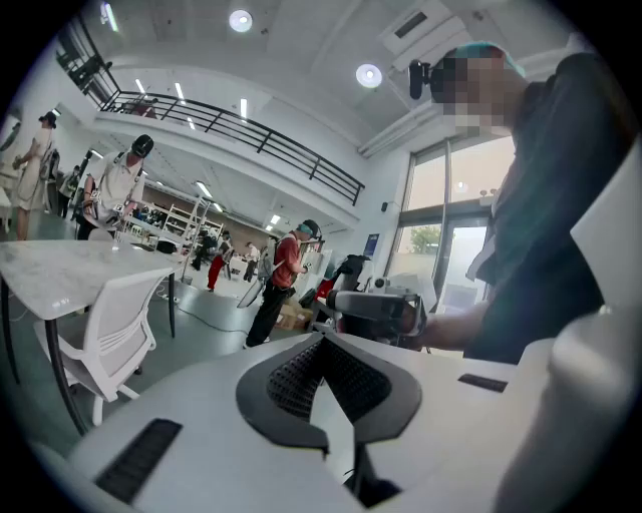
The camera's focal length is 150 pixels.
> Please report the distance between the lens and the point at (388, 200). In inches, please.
112.0
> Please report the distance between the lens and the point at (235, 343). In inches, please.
57.7
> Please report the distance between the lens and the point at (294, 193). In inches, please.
113.0
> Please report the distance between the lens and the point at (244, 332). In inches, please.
70.1
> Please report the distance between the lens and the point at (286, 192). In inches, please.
110.7
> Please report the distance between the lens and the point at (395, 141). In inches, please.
114.1
